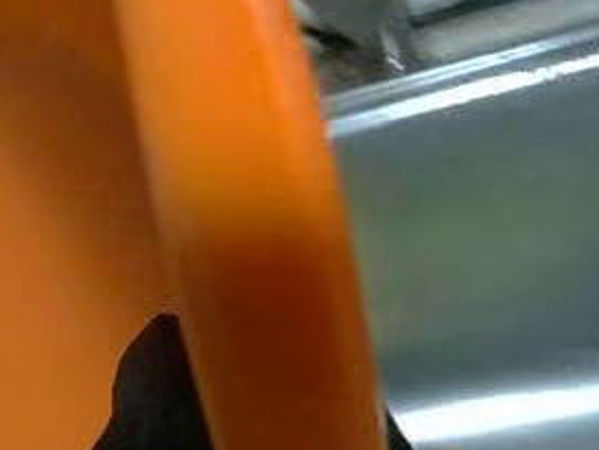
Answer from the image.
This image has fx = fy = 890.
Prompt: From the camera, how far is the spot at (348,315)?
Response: 6.0 cm

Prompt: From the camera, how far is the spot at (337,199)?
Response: 6.2 cm

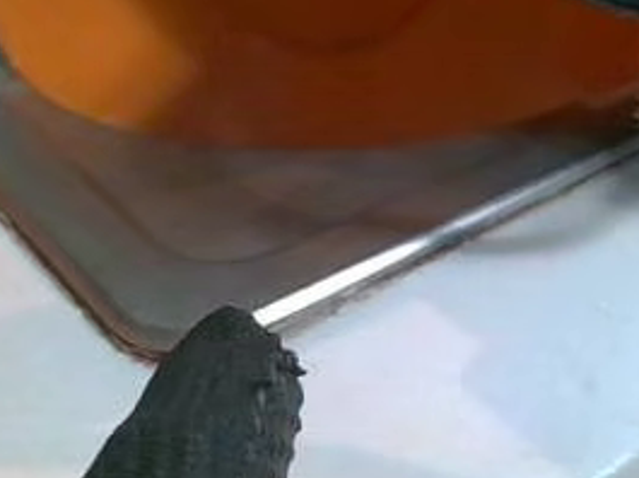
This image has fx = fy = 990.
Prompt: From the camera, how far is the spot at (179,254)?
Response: 22.3 cm

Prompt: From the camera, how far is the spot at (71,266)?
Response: 21.9 cm

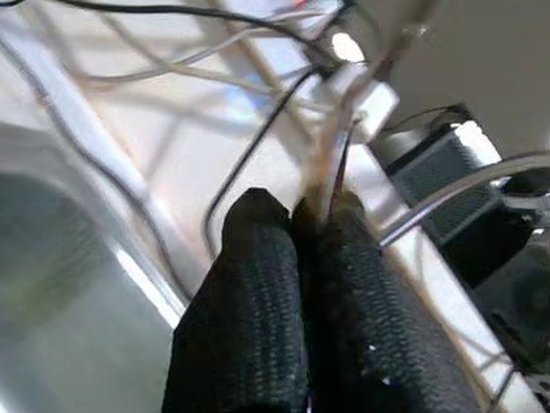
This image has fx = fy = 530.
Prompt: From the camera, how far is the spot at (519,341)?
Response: 65.1 cm

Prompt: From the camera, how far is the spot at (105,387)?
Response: 44.4 cm

